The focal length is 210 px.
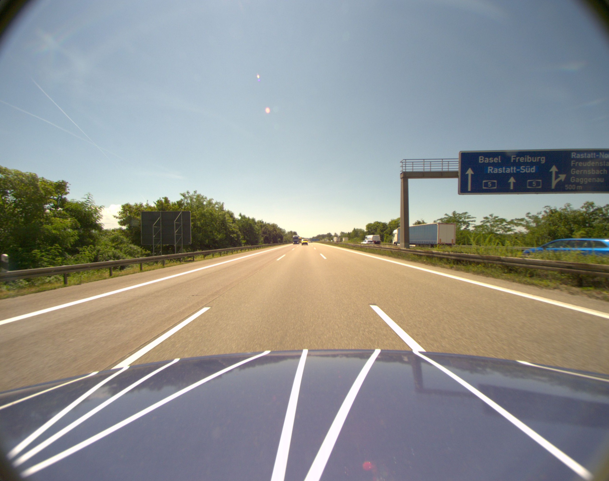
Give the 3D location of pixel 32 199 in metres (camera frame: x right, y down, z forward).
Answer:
(-14.65, -2.29, 11.47)

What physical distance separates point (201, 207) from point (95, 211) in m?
15.7

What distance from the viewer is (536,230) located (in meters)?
26.6

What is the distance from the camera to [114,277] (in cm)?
1093

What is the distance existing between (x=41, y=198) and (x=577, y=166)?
35.8m

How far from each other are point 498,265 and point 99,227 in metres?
24.0

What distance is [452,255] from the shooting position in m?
10.2

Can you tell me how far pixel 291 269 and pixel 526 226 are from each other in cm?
3583

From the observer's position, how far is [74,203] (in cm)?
1434

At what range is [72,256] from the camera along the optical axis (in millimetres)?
13893

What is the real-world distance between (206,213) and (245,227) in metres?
24.6

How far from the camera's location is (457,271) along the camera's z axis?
9375 mm

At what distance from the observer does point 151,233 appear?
63.3 ft

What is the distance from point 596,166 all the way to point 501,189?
7.41m

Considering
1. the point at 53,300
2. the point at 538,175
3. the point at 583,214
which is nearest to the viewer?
the point at 53,300

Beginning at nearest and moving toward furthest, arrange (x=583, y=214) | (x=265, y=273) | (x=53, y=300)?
1. (x=53, y=300)
2. (x=265, y=273)
3. (x=583, y=214)

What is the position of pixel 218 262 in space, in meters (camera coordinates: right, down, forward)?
(-7.10, 1.57, 17.32)

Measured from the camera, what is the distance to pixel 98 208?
1553 cm

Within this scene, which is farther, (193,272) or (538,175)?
(538,175)

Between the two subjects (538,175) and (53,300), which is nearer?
(53,300)

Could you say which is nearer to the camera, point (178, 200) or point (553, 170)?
point (553, 170)

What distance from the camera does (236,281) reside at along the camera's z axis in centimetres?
901

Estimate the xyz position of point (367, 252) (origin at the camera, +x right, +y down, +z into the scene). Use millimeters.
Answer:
(6603, 1030, 22898)
